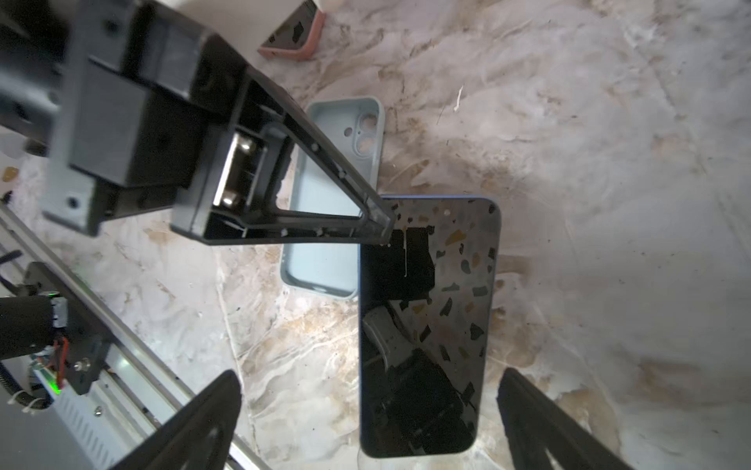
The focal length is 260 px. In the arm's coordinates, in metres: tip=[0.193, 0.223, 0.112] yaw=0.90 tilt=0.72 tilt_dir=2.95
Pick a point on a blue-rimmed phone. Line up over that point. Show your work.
Blue-rimmed phone: pixel (427, 326)
Going straight down, the gripper lands at: (404, 348)
Error right in the image ≈ 0.012 m
Error up in the image ≈ 0.011 m
Image right, in the arm's axes = (cos(yaw), sin(yaw)) = (cos(0.90), sin(0.90)) = (0.622, 0.783)
Image up, in the arm's axes = (-sin(yaw), cos(yaw)) = (-0.783, 0.622)
Move = error right × image right + error up × image up = 0.012 × (0.622, 0.783) + 0.011 × (-0.783, 0.622) = (-0.001, 0.016) m
Goal = tip + move = (0.193, 0.223) + (-0.001, 0.016) = (0.192, 0.239) m
Length of the move = √((-0.001)² + 0.016²) = 0.016 m
Lined up to begin with (within 0.02 m)? 0.016 < 0.02, so yes
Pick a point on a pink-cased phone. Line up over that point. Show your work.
Pink-cased phone: pixel (296, 36)
Going straight down, the gripper lands at: (404, 348)
Error right in the image ≈ -0.103 m
Error up in the image ≈ 0.239 m
Image right, in the arm's axes = (cos(yaw), sin(yaw)) = (cos(0.90), sin(0.90)) = (0.622, 0.783)
Image up, in the arm's axes = (-sin(yaw), cos(yaw)) = (-0.783, 0.622)
Move = error right × image right + error up × image up = -0.103 × (0.622, 0.783) + 0.239 × (-0.783, 0.622) = (-0.251, 0.068) m
Goal = tip + move = (0.193, 0.223) + (-0.251, 0.068) = (-0.058, 0.291) m
Length of the move = √((-0.251)² + 0.068²) = 0.260 m
Lined up to begin with (within 0.02 m)? 0.260 ≥ 0.02, so no
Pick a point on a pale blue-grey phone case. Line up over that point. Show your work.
Pale blue-grey phone case: pixel (321, 265)
Going straight down, the gripper lands at: (404, 348)
Error right in the image ≈ -0.080 m
Error up in the image ≈ 0.045 m
Image right, in the arm's axes = (cos(yaw), sin(yaw)) = (cos(0.90), sin(0.90)) = (0.622, 0.783)
Image up, in the arm's axes = (-sin(yaw), cos(yaw)) = (-0.783, 0.622)
Move = error right × image right + error up × image up = -0.080 × (0.622, 0.783) + 0.045 × (-0.783, 0.622) = (-0.085, -0.035) m
Goal = tip + move = (0.193, 0.223) + (-0.085, -0.035) = (0.108, 0.188) m
Length of the move = √((-0.085)² + (-0.035)²) = 0.092 m
Lined up to begin with (within 0.02 m)? 0.092 ≥ 0.02, so no
